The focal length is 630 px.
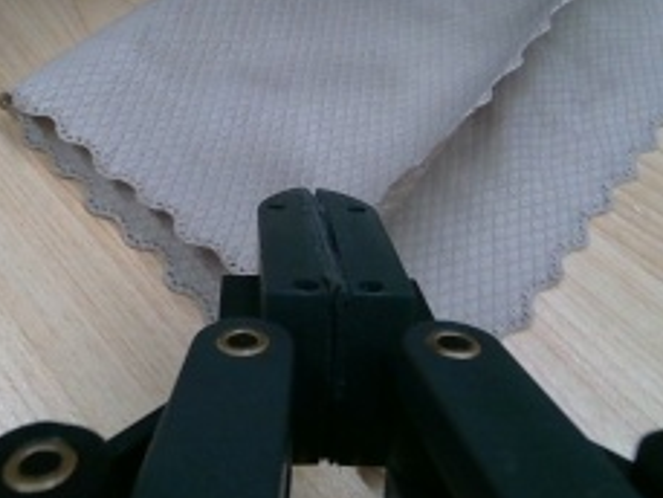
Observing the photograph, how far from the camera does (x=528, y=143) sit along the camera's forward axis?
170mm

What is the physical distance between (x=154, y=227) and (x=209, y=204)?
0.045 ft

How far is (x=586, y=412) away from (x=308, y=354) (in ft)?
0.25

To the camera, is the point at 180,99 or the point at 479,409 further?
the point at 180,99

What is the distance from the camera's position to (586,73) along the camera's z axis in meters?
0.19

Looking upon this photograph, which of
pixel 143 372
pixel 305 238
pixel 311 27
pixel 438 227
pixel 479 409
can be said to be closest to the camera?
pixel 479 409

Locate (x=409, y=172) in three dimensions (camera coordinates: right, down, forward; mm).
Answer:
(19, -19, 159)

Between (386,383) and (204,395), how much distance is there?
0.03 metres

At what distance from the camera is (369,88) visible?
173mm

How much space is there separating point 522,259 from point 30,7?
157 mm

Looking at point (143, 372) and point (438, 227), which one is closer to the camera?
point (143, 372)

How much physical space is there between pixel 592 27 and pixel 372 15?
0.07 metres

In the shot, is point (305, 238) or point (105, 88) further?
point (105, 88)

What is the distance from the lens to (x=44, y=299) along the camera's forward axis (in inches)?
5.11

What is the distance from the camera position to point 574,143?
172 millimetres

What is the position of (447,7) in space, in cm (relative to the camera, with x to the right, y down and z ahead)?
(3.5, -7.5, 19.6)

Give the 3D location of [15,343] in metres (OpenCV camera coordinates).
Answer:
(-0.065, 0.020, 0.124)

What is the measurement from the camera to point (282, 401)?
63 millimetres

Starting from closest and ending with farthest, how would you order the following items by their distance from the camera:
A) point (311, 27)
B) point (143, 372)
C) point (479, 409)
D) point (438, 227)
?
point (479, 409)
point (143, 372)
point (438, 227)
point (311, 27)

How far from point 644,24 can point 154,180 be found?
0.523 ft

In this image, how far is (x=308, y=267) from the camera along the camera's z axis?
86 millimetres

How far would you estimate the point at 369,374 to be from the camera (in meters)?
0.08

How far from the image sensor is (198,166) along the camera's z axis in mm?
145
